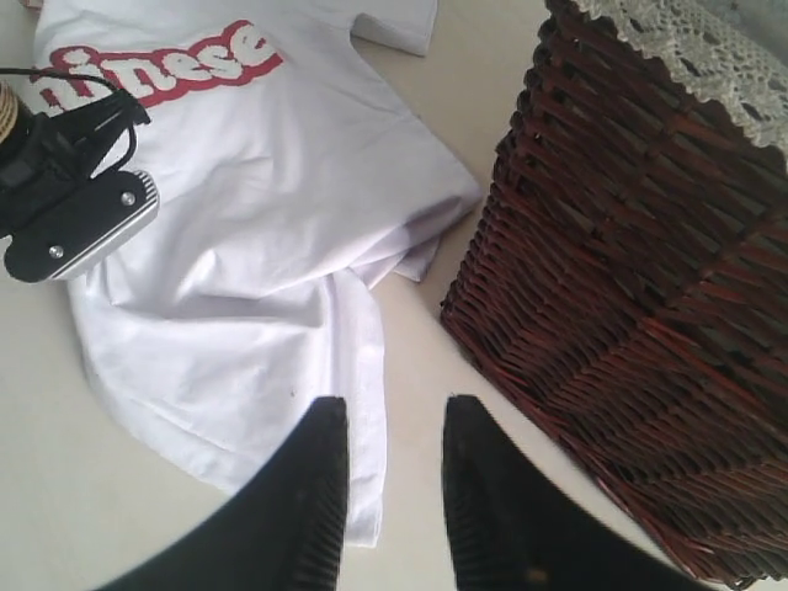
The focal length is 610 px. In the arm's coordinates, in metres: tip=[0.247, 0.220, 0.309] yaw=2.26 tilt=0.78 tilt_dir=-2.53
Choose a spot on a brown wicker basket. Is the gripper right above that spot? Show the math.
Brown wicker basket: at (617, 298)
Going straight down, the gripper lands at: (343, 513)
Error right in the picture: about 0.124 m
Error up in the picture: about 0.094 m
Picture right, in the arm's axes = (cos(yaw), sin(yaw)) = (cos(2.26), sin(2.26)) = (-0.636, 0.772)
Picture up, in the arm's axes = (-sin(yaw), cos(yaw)) = (-0.772, -0.636)
Move = error right * picture right + error up * picture up = 0.124 * (-0.636, 0.772) + 0.094 * (-0.772, -0.636) = (-0.151, 0.036) m
Target = tip + move = (0.247, 0.220) + (-0.151, 0.036) = (0.096, 0.256) m
Length of the move = sqrt((-0.151)^2 + 0.036^2) = 0.155 m
Lined up (within 0.02 m)? 0.155 >= 0.02, so no
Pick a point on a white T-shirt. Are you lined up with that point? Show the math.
White T-shirt: at (302, 181)
Going straight down, the gripper lands at: (343, 513)
Error right in the picture: about -0.048 m
Error up in the picture: about 0.260 m
Picture right, in the arm's axes = (cos(yaw), sin(yaw)) = (cos(2.26), sin(2.26)) = (-0.636, 0.772)
Picture up, in the arm's axes = (-sin(yaw), cos(yaw)) = (-0.772, -0.636)
Move = error right * picture right + error up * picture up = -0.048 * (-0.636, 0.772) + 0.260 * (-0.772, -0.636) = (-0.170, -0.202) m
Target = tip + move = (0.247, 0.220) + (-0.170, -0.202) = (0.077, 0.018) m
Length of the move = sqrt((-0.170)^2 + (-0.202)^2) = 0.264 m
Lined up (within 0.02 m)? 0.264 >= 0.02, so no
